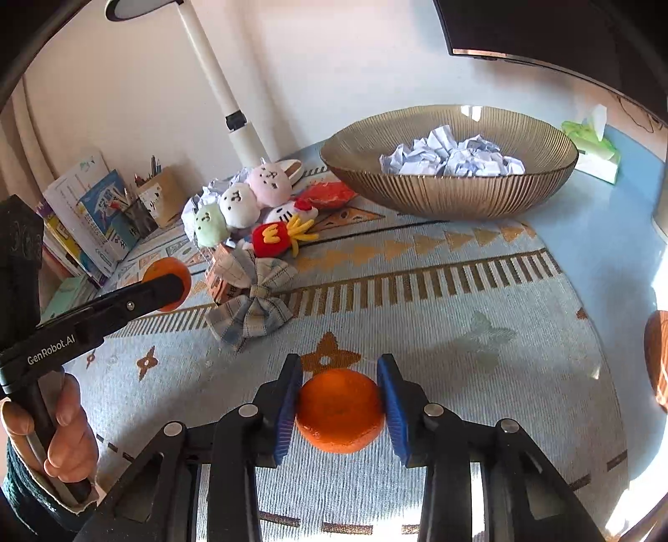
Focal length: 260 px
Query: How far back from the lens is the spot at [541, 365]?
Options: 11.2 cm | 23.0 cm
Result: 11.2 cm
Query: How big is the depth gap between the spot at [370, 262] and the spot at [455, 367]?
Options: 7.6 cm | 11.3 cm
Result: 7.6 cm
Query: From this vantage point, how far off is the spot at [145, 378]?
Options: 19.8 cm | 13.8 cm
Result: 19.8 cm
Query: Which of these two is further from the camera: the spot at [237, 336], the spot at [347, 439]?
Options: the spot at [237, 336] | the spot at [347, 439]
Result: the spot at [237, 336]
Query: Based on this photo, what's the distance between the spot at [237, 336] and the spot at [145, 378]?
Options: 8.2 cm | 13.1 cm | 5.1 cm | 3.2 cm
Result: 13.1 cm
Query: So how far away from us is the spot at [416, 329] in this picture?
Options: 9.3 cm | 3.2 cm | 15.8 cm | 5.5 cm
Result: 15.8 cm
Query: Based on this photo, what's the distance between the spot at [416, 329] and the spot at [347, 439]?
Options: 8.9 cm | 17.2 cm
Result: 8.9 cm
Query: What's the length of the vector from the spot at [455, 367] to the spot at [370, 262]?
Options: 11.0 cm | 97.1 cm | 47.0 cm | 22.7 cm
Result: 11.0 cm
